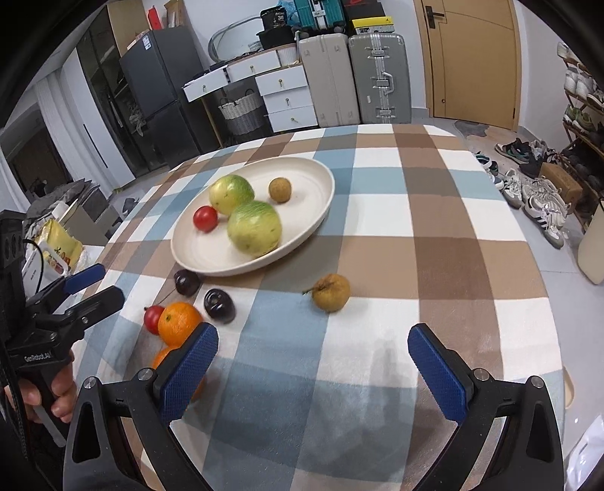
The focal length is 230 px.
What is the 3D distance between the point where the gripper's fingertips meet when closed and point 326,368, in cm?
3.7

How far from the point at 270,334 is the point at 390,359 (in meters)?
0.089

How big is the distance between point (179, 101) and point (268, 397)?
83.39 inches

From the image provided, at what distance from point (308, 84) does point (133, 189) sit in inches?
97.09

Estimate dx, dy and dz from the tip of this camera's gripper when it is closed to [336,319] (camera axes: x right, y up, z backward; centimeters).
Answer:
(1.5, -0.5, -3.4)

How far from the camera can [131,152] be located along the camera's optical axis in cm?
185.7

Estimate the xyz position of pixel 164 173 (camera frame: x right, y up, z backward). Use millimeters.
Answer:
(-1624, 969, -2020)

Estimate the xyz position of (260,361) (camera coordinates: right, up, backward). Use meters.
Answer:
(-0.038, -0.072, -0.154)

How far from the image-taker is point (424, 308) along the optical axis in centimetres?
15.2

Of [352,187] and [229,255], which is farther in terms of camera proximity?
[352,187]

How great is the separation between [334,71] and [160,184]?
127.6 centimetres

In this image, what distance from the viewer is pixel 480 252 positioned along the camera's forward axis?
0.168 metres

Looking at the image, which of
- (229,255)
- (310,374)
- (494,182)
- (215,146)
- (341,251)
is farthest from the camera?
(215,146)

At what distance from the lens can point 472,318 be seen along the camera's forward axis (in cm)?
13.6

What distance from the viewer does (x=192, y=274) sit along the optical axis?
0.668 feet

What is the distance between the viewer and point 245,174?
0.309 m

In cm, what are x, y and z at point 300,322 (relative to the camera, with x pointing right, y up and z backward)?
(-0.9, -4.5, -16.8)

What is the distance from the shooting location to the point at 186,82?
127.1 centimetres

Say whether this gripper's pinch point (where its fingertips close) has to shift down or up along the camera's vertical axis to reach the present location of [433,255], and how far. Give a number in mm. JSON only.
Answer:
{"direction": "up", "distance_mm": 41}

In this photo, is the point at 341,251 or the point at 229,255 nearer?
the point at 341,251

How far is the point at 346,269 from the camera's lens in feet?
0.622

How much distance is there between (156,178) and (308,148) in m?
2.541

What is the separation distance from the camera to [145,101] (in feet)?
4.219

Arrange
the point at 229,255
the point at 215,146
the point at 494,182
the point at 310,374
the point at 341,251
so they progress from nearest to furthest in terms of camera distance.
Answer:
the point at 310,374, the point at 341,251, the point at 229,255, the point at 494,182, the point at 215,146

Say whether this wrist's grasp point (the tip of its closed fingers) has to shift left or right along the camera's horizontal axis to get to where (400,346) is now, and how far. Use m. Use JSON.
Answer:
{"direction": "right", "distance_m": 0.057}

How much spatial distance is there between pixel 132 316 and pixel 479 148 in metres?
1.762

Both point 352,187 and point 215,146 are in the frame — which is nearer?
point 352,187
